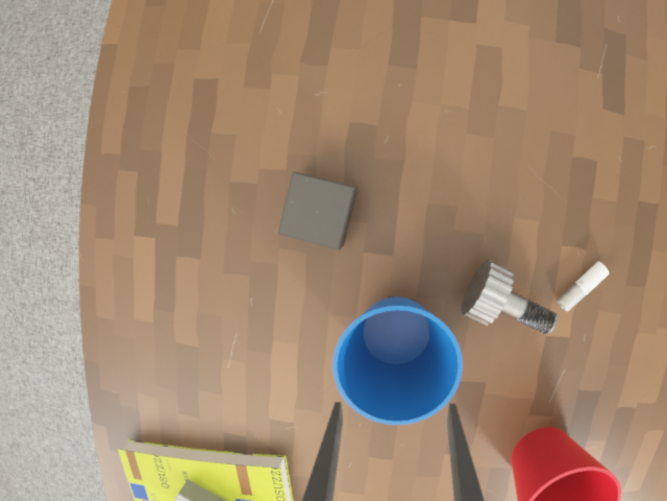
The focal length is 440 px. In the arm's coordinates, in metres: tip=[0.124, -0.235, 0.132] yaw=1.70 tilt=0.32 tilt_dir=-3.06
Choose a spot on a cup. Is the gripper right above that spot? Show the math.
Cup: pixel (397, 363)
Spot straight below the gripper: (393, 308)
Offset right in the picture ≈ 0.005 m
Offset up in the picture ≈ -0.065 m
Picture right, in the arm's axes = (cos(yaw), sin(yaw)) = (cos(1.70), sin(1.70)) = (-0.129, 0.992)
Picture up, in the arm's axes = (-sin(yaw), cos(yaw)) = (-0.992, -0.129)
Move = offset right × picture right + offset up × picture up = 0.005 × (-0.129, 0.992) + (-0.065) × (-0.992, -0.129) = (0.064, 0.013) m
New position = tip + move = (0.124, -0.235) + (0.064, 0.013) = (0.188, -0.222) m
Distance to move = √(0.064² + 0.013²) = 0.065 m
Lined up (within 0.02 m)? 0.065 ≥ 0.02, so no
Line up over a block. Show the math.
Block: pixel (318, 210)
Spot straight below the gripper: (393, 308)
Offset right in the picture ≈ -0.055 m
Offset up in the picture ≈ 0.064 m
Picture right, in the arm's axes = (cos(yaw), sin(yaw)) = (cos(1.70), sin(1.70)) = (-0.129, 0.992)
Picture up, in the arm's axes = (-sin(yaw), cos(yaw)) = (-0.992, -0.129)
Move = offset right × picture right + offset up × picture up = -0.055 × (-0.129, 0.992) + 0.064 × (-0.992, -0.129) = (-0.056, -0.063) m
New position = tip + move = (0.124, -0.235) + (-0.056, -0.063) = (0.068, -0.298) m
Distance to move = √((-0.056)² + (-0.063)²) = 0.084 m
Lined up before moving (within 0.02 m)? 0.084 ≥ 0.02, so no
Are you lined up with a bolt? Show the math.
Bolt: pixel (494, 297)
Spot straight below the gripper: (393, 308)
Offset right in the picture ≈ 0.074 m
Offset up in the picture ≈ 0.002 m
Picture right, in the arm's axes = (cos(yaw), sin(yaw)) = (cos(1.70), sin(1.70)) = (-0.129, 0.992)
Picture up, in the arm's axes = (-sin(yaw), cos(yaw)) = (-0.992, -0.129)
Move = offset right × picture right + offset up × picture up = 0.074 × (-0.129, 0.992) + 0.002 × (-0.992, -0.129) = (-0.012, 0.073) m
New position = tip + move = (0.124, -0.235) + (-0.012, 0.073) = (0.112, -0.162) m
Distance to move = √((-0.012)² + 0.073²) = 0.074 m
Lined up (within 0.02 m)? 0.074 ≥ 0.02, so no
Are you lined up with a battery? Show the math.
Battery: pixel (583, 286)
Spot straight below the gripper: (393, 308)
Offset right in the picture ≈ 0.160 m
Offset up in the picture ≈ 0.002 m
Picture right, in the arm's axes = (cos(yaw), sin(yaw)) = (cos(1.70), sin(1.70)) = (-0.129, 0.992)
Picture up, in the arm's axes = (-sin(yaw), cos(yaw)) = (-0.992, -0.129)
Move = offset right × picture right + offset up × picture up = 0.160 × (-0.129, 0.992) + 0.002 × (-0.992, -0.129) = (-0.023, 0.158) m
New position = tip + move = (0.124, -0.235) + (-0.023, 0.158) = (0.101, -0.077) m
Distance to move = √((-0.023)² + 0.158²) = 0.160 m
Lined up (within 0.02 m)? 0.160 ≥ 0.02, so no
